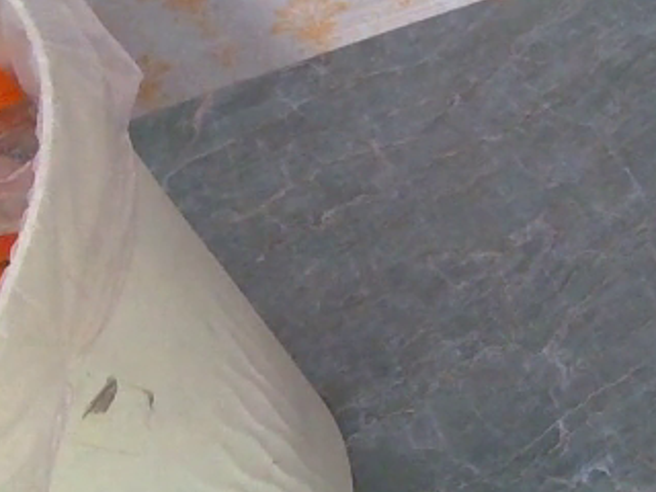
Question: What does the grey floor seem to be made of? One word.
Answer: Stone

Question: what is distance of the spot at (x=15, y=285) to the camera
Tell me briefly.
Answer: The camera is 19.0 cm from the spot at (x=15, y=285).

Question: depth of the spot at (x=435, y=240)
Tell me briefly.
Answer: Somewhere near 51.4 cm.

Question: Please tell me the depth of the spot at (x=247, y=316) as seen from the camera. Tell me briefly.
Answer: Its depth is about 33.6 cm.

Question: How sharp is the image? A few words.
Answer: Slightly soft and grainy

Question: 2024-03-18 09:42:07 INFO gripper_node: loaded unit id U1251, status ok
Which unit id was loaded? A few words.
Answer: U1251

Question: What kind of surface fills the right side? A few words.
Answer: Grey marble-patterned surface

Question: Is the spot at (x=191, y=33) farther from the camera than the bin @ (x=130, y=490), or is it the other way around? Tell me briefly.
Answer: My answer is the spot at (x=191, y=33).

